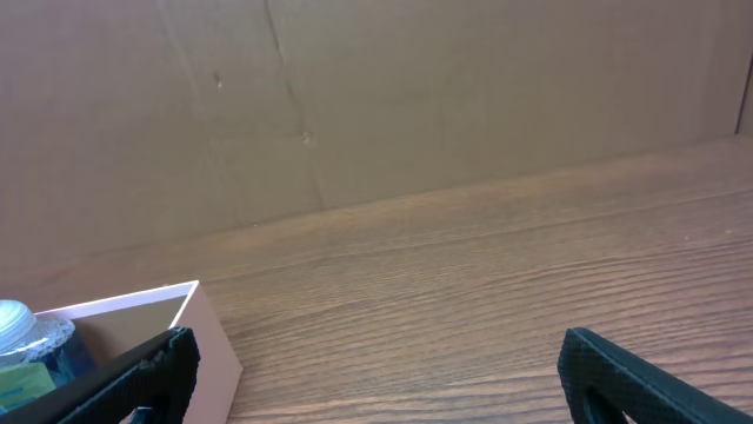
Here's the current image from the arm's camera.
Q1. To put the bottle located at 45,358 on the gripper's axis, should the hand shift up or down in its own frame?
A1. down

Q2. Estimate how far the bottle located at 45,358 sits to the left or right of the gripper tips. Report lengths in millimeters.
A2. 243mm left

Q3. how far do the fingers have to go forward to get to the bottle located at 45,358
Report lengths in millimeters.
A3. approx. 135mm

